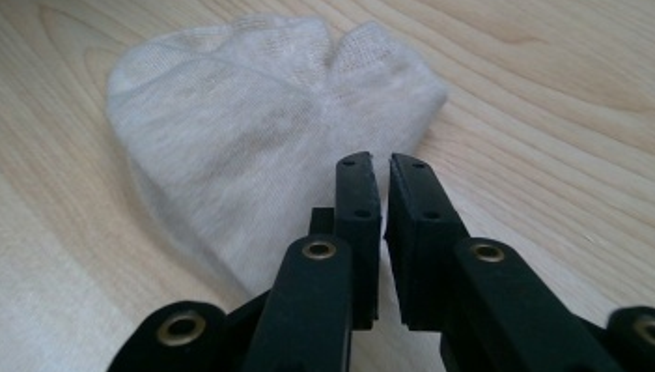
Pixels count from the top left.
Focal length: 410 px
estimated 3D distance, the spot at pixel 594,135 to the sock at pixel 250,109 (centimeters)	12.0
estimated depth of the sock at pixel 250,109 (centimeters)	10.3
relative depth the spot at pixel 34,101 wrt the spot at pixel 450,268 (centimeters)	6.5
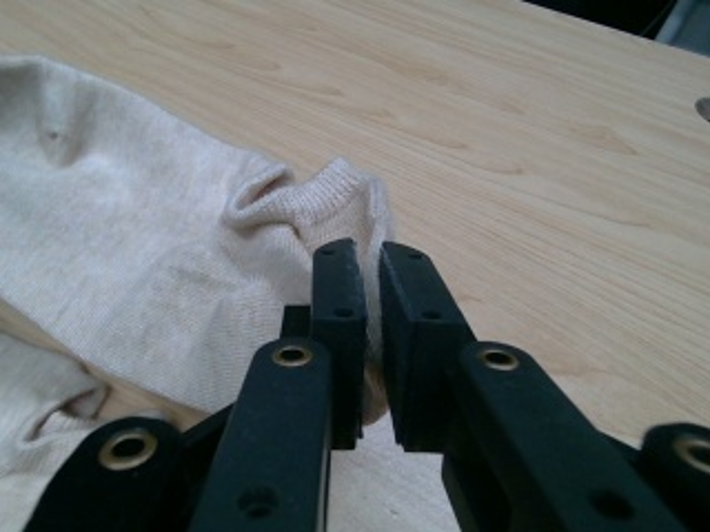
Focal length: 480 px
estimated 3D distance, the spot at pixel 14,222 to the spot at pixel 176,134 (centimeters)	5.5
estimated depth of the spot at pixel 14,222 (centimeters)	13.2
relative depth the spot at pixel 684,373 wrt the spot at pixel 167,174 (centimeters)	3.5
